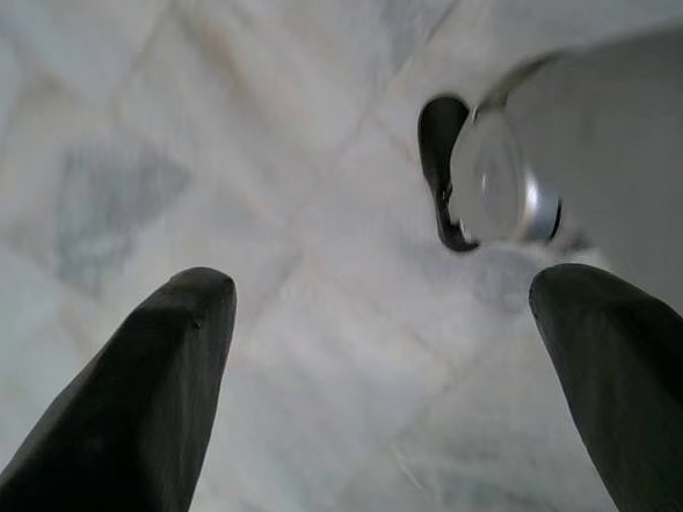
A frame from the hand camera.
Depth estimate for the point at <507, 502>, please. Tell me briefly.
Depth: 696 millimeters.
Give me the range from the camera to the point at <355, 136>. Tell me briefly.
It's about 600 millimeters away.
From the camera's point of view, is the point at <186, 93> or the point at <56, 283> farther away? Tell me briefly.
The point at <56, 283> is deeper.
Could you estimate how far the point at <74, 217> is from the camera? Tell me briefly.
Close to 686 millimeters.
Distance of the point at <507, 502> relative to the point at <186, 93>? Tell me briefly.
Roughly 737 millimeters in a straight line.
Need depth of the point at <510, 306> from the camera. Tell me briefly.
Roughly 625 millimeters.
